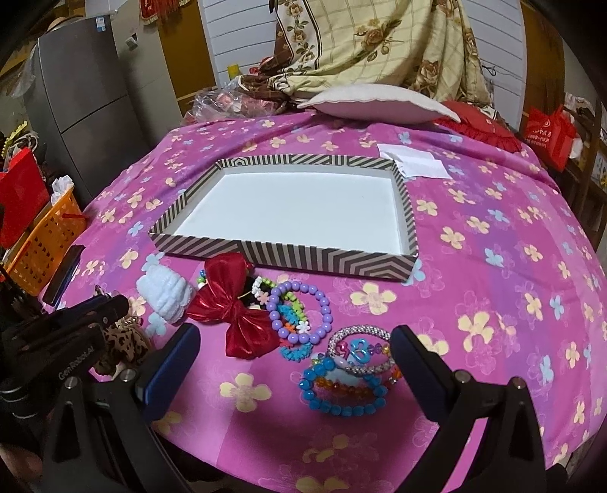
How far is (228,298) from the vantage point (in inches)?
8.66

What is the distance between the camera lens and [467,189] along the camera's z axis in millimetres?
329

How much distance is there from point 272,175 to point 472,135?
2.089 ft

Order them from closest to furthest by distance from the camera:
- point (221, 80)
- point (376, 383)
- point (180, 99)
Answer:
point (376, 383)
point (221, 80)
point (180, 99)

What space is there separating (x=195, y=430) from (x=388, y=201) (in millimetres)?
373

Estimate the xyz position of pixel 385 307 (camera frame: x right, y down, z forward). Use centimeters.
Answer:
(9.3, 4.8, 21.6)

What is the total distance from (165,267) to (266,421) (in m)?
0.190

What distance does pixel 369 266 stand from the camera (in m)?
0.216

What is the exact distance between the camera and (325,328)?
0.667ft

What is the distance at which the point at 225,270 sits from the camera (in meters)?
0.222

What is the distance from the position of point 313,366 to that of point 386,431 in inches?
3.50

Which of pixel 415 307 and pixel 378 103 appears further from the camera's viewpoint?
pixel 378 103

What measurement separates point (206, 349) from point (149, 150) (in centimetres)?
168.8

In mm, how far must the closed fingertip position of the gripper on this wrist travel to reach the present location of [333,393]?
92

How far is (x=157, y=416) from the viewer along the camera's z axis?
6.1 centimetres

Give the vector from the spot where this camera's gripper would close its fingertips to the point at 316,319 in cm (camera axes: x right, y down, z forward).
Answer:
(2.2, 2.1, 9.0)

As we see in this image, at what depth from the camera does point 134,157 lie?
3.798 feet

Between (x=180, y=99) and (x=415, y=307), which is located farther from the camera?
(x=180, y=99)

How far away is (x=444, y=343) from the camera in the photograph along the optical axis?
7.01 inches

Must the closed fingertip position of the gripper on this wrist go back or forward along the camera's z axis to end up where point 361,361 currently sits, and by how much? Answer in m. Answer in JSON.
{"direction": "forward", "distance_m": 0.053}

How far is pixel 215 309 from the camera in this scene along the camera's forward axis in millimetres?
215

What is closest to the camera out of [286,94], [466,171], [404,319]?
[404,319]

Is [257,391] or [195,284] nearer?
[257,391]

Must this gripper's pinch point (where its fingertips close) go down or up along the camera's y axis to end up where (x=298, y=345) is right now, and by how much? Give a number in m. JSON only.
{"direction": "down", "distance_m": 0.041}

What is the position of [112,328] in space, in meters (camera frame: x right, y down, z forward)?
(-0.188, 0.072, 0.179)

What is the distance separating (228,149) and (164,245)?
12.76 inches

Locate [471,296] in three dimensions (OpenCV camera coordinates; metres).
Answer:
(0.200, 0.042, 0.202)
